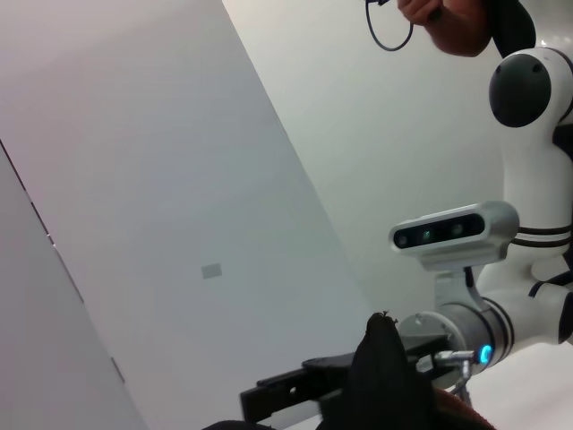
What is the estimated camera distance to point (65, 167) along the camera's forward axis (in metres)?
0.852

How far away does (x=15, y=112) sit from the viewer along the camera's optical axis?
0.844 m

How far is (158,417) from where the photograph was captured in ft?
2.865

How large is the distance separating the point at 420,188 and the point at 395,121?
0.292 metres

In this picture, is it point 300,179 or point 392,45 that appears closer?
point 300,179

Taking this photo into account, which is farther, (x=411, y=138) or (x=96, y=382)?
(x=411, y=138)

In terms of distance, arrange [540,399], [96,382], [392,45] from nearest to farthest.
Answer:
1. [540,399]
2. [96,382]
3. [392,45]

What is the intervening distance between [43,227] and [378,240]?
160.0 cm

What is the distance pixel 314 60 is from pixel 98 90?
1440 millimetres

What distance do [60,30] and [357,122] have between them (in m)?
1.490

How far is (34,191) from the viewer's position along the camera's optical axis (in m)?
0.851

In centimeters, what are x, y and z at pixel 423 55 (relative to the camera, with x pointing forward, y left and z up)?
(218.3, -56.6, 64.3)

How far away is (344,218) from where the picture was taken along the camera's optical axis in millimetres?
2237

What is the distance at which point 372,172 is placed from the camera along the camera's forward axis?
7.246 feet

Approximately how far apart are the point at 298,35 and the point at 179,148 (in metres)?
1.448

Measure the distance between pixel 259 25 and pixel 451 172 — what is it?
97.0 cm

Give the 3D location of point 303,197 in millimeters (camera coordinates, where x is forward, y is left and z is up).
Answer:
(865, -36, 32)

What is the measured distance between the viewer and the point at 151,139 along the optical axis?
853 millimetres

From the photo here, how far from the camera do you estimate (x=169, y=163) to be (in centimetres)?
85.6

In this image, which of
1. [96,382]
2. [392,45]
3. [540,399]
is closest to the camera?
[540,399]

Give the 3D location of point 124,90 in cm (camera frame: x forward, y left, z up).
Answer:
(84.8, 24.1, 19.7)

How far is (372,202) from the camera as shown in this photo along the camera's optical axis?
7.303ft

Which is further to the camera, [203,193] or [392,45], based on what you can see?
[392,45]
